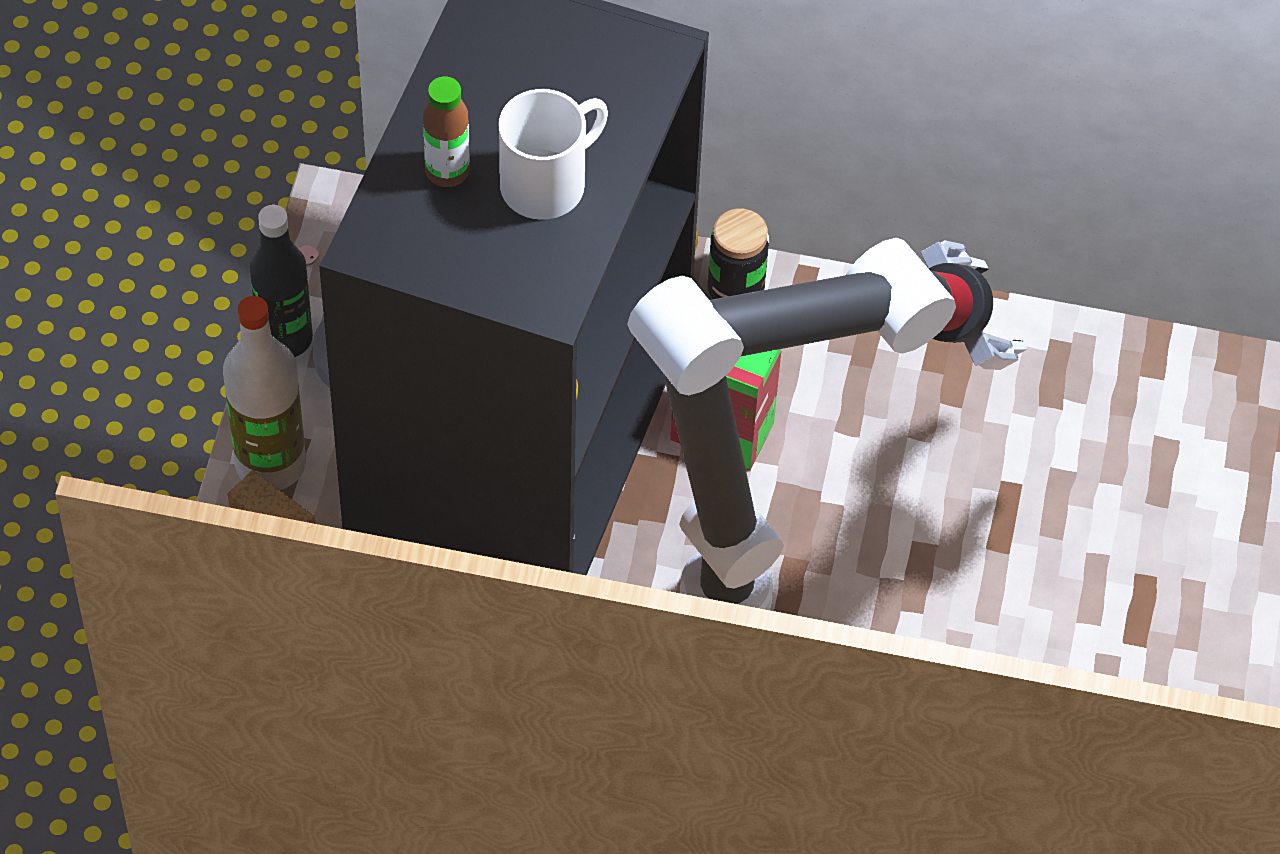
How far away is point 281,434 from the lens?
3.98m

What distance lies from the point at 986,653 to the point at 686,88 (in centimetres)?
66.6

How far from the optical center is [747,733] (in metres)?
3.59

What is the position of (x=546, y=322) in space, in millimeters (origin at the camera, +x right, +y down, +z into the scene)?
(-87, -97, 3556)

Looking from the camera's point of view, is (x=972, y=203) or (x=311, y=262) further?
(x=972, y=203)

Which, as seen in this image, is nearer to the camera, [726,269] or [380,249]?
[380,249]

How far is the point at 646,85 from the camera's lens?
12.138ft

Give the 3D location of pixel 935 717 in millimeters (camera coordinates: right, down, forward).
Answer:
(270, 265, 3490)

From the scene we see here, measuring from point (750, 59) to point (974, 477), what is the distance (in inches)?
25.03

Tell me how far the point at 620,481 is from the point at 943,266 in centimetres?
51.3

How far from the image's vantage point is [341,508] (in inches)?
156.41

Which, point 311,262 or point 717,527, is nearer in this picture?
point 717,527

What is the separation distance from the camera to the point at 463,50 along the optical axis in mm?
3716

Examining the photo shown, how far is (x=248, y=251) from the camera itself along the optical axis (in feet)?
17.48

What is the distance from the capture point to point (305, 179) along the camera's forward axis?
14.054 ft

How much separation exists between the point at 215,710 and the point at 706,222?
3.977 ft

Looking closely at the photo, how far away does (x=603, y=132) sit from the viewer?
3670mm
